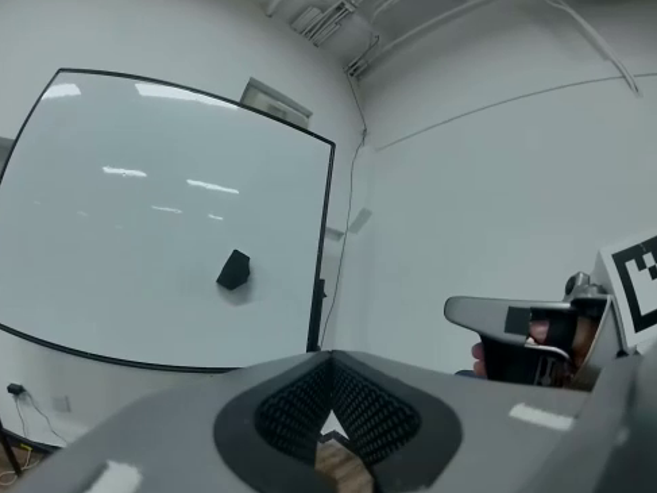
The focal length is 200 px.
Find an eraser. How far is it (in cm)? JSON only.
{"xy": [235, 268], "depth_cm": 53.5}
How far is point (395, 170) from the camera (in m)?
1.284
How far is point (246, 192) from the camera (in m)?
0.598
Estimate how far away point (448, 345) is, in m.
0.883
